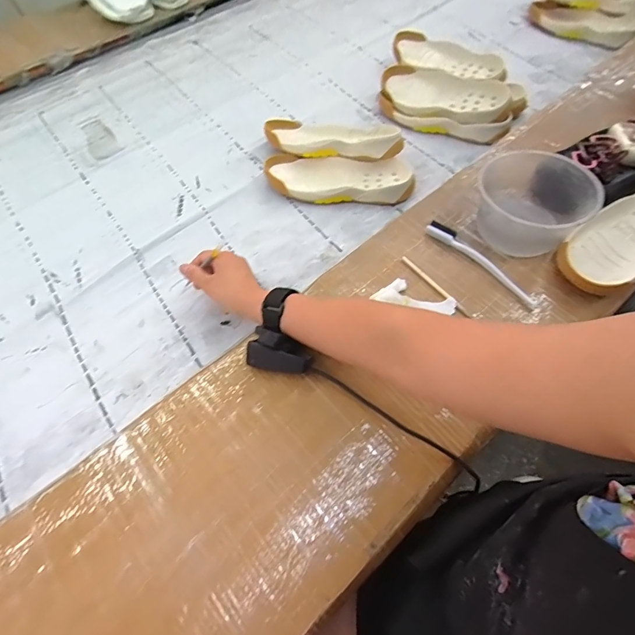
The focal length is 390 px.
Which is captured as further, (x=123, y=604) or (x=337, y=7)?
(x=337, y=7)

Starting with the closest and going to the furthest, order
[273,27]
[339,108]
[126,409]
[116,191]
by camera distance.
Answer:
[126,409] < [116,191] < [339,108] < [273,27]

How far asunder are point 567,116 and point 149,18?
963 mm

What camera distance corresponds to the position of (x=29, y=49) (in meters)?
0.908

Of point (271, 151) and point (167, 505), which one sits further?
point (271, 151)

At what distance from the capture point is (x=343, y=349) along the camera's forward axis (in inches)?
14.82

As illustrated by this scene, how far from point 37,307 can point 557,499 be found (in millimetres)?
663

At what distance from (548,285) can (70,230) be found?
2.301ft

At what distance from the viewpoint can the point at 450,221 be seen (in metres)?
0.542

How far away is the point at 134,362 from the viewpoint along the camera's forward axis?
0.496 meters

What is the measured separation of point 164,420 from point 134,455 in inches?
1.71

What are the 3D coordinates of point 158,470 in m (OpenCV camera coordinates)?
(-0.162, 0.155, 0.394)

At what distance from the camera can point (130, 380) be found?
1.584 feet

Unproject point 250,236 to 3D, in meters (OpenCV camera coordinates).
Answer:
(-0.104, -0.124, 0.598)

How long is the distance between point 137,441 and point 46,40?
1.032m

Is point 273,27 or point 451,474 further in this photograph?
point 273,27

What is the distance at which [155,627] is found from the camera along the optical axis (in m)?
0.330

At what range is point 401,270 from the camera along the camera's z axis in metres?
0.508

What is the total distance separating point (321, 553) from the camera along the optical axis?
0.352 meters

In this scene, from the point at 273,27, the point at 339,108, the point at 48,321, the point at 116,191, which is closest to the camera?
the point at 48,321

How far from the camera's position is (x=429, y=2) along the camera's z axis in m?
0.955

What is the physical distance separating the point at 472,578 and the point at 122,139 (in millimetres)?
857

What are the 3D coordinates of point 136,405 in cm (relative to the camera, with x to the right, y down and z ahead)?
(-21.6, 10.5, 46.5)
